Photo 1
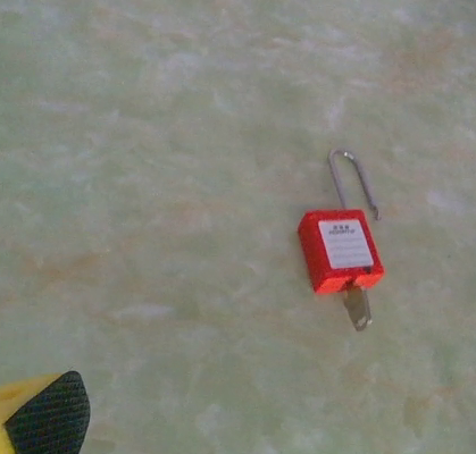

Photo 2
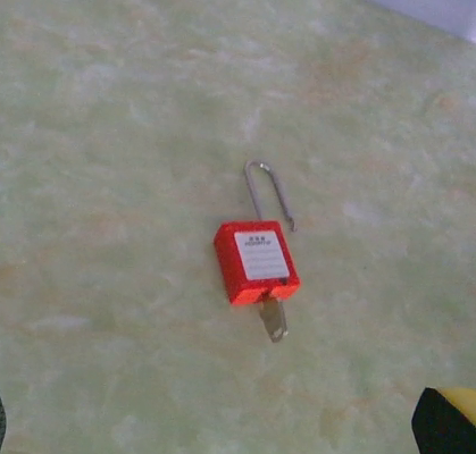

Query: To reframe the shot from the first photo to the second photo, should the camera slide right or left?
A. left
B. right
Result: B
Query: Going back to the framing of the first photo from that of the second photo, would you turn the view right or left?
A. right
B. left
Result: B
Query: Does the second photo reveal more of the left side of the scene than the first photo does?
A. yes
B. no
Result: B
